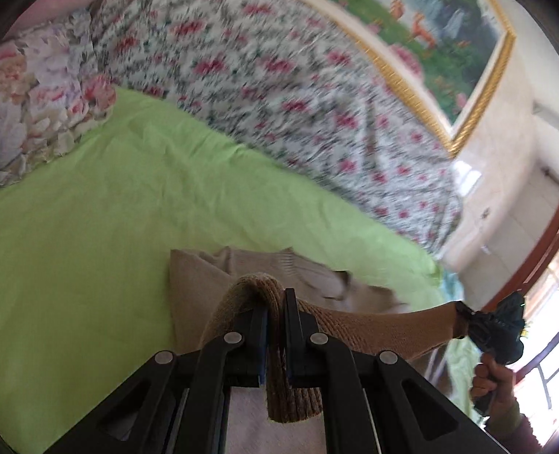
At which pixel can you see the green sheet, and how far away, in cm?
(97, 224), 19.8 cm

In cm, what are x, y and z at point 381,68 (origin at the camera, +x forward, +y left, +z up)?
(52.7, -31.6, 49.6)

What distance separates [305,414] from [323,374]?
41 millimetres

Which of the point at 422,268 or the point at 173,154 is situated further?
the point at 422,268

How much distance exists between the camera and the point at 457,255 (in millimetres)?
1273

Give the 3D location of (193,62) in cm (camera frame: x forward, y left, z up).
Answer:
(29.5, 14.6, 28.6)

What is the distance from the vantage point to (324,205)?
487mm

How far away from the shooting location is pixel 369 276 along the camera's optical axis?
476mm

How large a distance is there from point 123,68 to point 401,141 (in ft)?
2.128

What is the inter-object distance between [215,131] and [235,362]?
0.390 meters

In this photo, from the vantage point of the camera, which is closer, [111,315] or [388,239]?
[111,315]

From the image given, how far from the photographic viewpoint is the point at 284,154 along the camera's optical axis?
0.426 m

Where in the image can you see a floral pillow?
(35, 97)

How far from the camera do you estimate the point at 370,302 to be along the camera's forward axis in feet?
1.306

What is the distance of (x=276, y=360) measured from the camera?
9.0cm

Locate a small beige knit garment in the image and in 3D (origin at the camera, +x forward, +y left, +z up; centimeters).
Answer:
(211,276), at (22.1, 7.0, -5.0)

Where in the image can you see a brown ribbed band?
(371, 329)

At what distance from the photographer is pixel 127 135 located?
27.9cm

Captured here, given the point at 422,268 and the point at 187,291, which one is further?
the point at 422,268

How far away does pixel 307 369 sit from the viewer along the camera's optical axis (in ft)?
0.212

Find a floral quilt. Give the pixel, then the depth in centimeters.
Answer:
(298, 82), 34.6 centimeters

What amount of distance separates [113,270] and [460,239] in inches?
67.83
